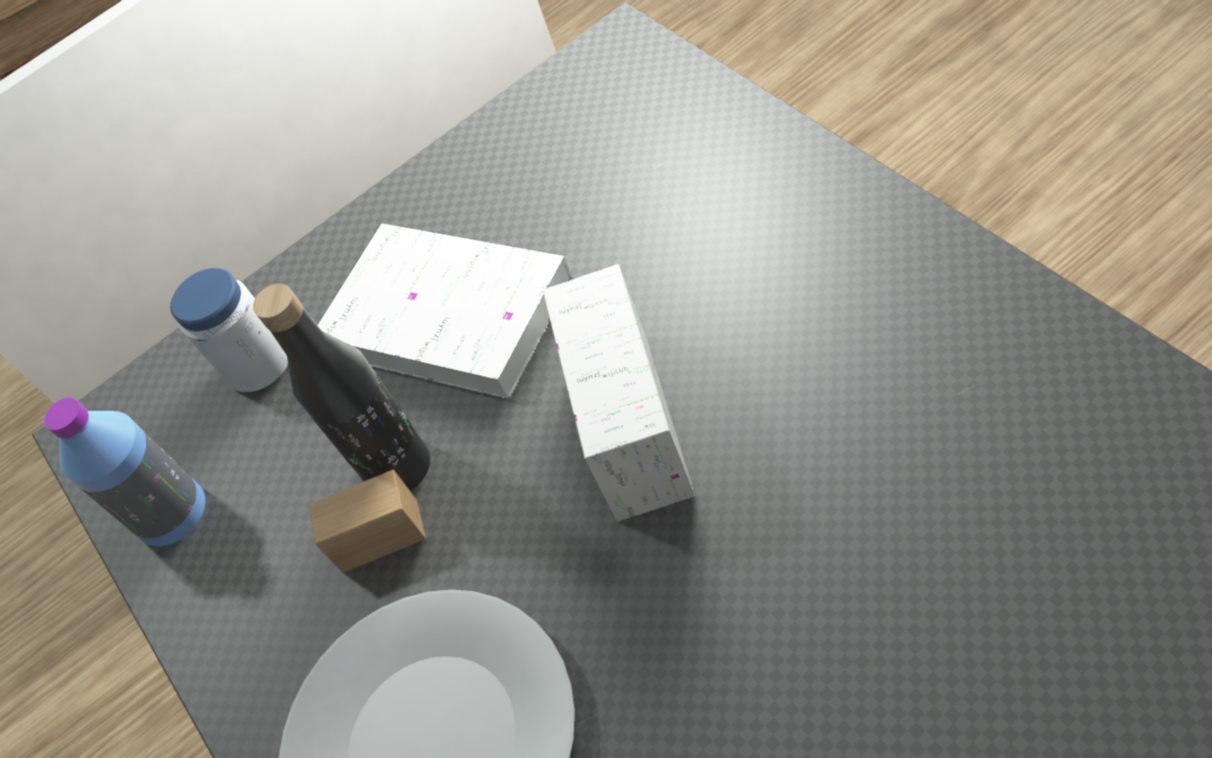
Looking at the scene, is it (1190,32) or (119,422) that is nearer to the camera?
(119,422)

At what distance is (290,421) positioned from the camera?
1116mm

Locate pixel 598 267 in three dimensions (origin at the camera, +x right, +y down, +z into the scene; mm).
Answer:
(-6, -101, 1127)

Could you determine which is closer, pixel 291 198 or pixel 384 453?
pixel 384 453

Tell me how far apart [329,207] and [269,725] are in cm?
78.6

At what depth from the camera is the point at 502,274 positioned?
110.9 centimetres

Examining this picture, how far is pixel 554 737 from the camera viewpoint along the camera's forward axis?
0.87 m

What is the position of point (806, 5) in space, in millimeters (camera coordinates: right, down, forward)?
(364, -679, 2259)

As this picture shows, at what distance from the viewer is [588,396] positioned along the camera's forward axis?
0.93 m

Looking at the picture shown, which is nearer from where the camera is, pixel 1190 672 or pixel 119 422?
pixel 1190 672

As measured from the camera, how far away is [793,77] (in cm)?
216.1

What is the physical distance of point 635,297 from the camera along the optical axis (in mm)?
1096

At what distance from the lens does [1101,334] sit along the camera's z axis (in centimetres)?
95.8

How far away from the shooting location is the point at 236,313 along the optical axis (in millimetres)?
1077

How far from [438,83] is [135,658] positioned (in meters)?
0.95

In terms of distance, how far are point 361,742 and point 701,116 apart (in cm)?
65.7

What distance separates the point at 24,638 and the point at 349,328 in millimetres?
1102
